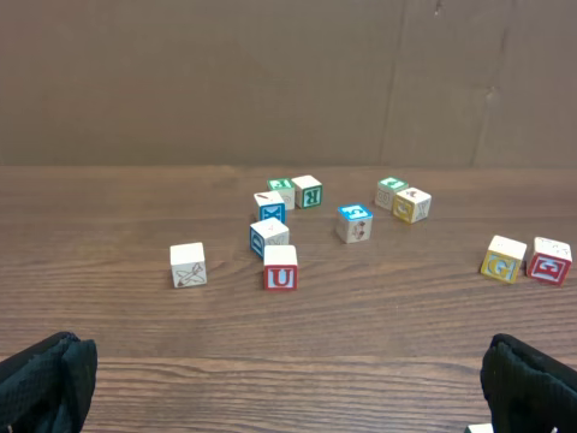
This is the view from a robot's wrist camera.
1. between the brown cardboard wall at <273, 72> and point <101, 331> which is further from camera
the brown cardboard wall at <273, 72>
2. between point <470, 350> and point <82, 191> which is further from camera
point <82, 191>
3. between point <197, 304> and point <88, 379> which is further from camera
point <197, 304>
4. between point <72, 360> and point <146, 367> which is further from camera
point <146, 367>
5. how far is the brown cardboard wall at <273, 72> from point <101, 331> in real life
16.3 inches
